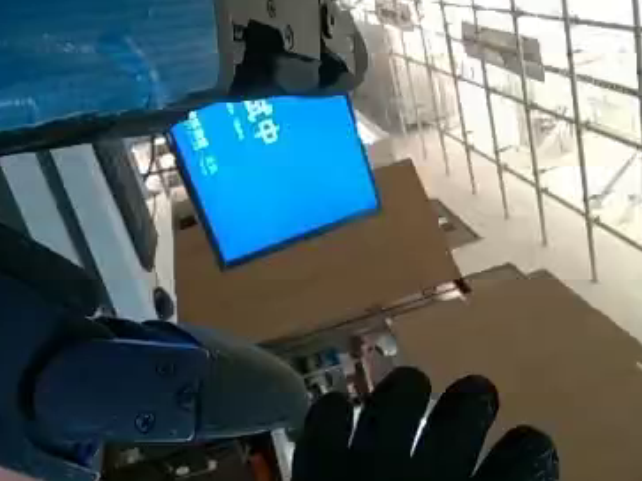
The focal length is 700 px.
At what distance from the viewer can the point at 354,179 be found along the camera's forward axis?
4.540 ft

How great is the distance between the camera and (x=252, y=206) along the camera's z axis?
1.33 meters

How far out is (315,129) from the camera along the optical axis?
1.33 m

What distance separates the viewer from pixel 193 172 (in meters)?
1.28

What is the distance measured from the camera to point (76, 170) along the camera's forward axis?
3.490 feet

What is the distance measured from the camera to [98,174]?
1.11 meters

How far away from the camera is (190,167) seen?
1276 millimetres

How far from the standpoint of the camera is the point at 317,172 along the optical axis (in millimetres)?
1356

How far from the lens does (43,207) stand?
1049mm
